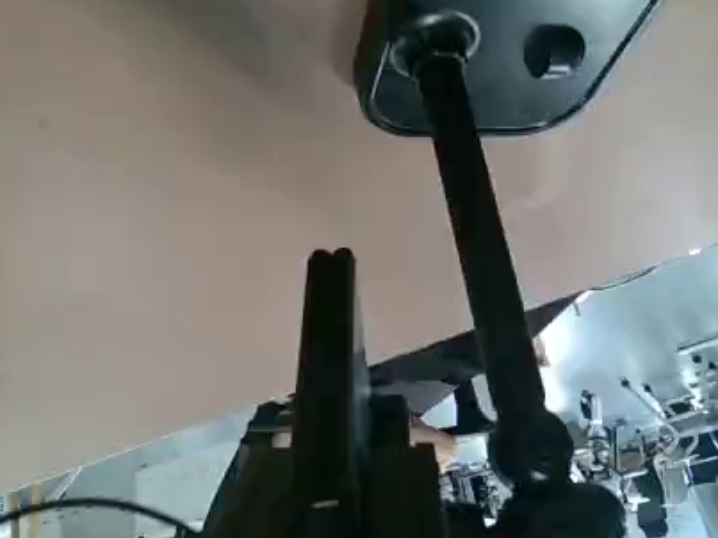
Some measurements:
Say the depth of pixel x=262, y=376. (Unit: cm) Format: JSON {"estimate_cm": 70.1}
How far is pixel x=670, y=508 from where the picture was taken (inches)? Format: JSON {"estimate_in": 207.4}
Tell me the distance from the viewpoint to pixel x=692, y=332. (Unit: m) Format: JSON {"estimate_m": 4.202}
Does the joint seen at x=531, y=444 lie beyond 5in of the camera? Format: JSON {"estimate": true}
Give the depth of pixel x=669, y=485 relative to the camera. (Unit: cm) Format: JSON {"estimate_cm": 507.0}
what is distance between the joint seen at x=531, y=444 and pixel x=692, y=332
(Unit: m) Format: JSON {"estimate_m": 4.490}
